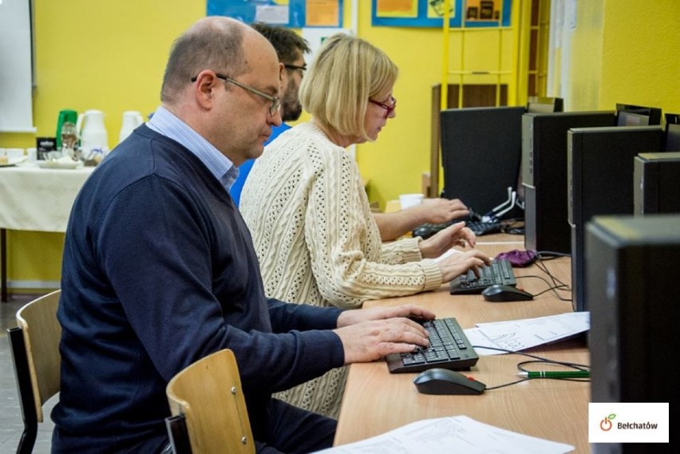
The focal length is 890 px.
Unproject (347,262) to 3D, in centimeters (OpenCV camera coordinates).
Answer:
(2, 8, 198)

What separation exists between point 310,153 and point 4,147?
13.1ft

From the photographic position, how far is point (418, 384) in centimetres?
142

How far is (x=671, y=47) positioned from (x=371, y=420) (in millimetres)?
1648

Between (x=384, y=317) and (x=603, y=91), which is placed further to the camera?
(x=603, y=91)

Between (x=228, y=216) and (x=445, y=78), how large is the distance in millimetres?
3496

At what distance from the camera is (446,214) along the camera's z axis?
111 inches

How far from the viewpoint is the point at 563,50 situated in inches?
155

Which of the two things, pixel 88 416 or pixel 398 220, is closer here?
pixel 88 416

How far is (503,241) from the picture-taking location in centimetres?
306

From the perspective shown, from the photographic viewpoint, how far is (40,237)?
5488 millimetres

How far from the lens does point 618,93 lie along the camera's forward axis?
254 centimetres

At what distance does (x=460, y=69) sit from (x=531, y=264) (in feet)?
9.16

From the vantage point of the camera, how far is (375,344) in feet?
5.21

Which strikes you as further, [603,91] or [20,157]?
[20,157]

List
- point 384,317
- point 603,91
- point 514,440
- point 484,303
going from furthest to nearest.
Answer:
point 603,91, point 484,303, point 384,317, point 514,440

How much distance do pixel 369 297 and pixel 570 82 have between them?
195cm

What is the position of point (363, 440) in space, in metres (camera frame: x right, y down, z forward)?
(0.03, 0.29, 1.20)

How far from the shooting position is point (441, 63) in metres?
5.23

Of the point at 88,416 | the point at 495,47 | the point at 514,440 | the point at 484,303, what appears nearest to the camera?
the point at 514,440

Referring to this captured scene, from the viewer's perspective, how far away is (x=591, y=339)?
0.76m

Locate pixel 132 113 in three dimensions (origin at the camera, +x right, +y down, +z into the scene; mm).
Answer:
(-1204, -656, 5156)

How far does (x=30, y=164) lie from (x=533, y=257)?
340 cm
